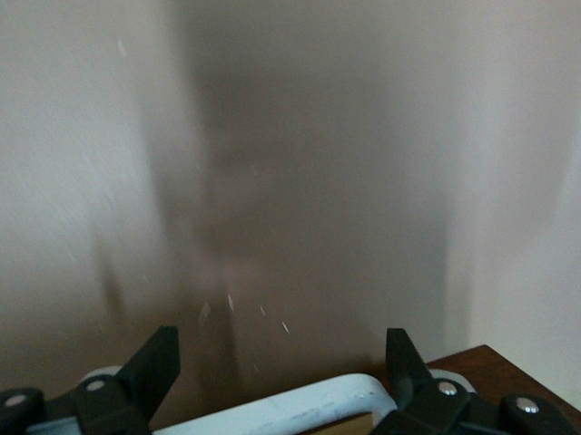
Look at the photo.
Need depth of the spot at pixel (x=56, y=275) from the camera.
approximately 225 millimetres

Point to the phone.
This photo doesn't show any phone.

